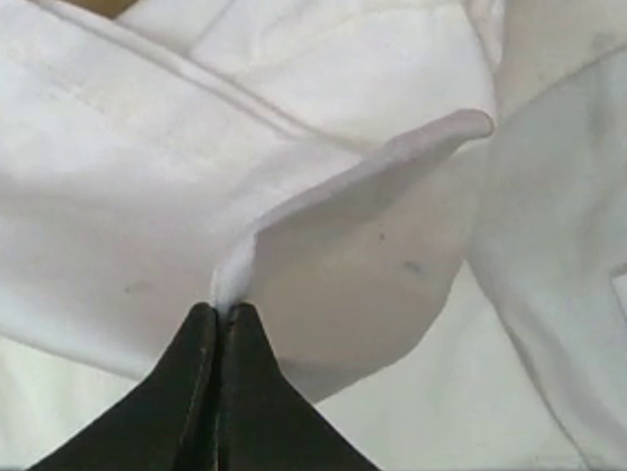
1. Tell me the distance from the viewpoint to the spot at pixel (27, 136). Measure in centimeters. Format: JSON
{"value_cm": 27.2}
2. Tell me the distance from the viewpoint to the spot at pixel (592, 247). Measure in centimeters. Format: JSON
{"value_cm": 24.2}
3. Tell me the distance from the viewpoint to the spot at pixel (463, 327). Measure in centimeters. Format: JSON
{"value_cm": 24.7}
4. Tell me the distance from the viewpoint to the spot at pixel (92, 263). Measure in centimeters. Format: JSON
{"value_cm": 25.1}
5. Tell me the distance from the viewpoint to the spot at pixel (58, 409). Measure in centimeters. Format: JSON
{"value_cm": 28.2}
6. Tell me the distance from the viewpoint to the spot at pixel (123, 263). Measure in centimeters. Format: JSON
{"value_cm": 25.2}
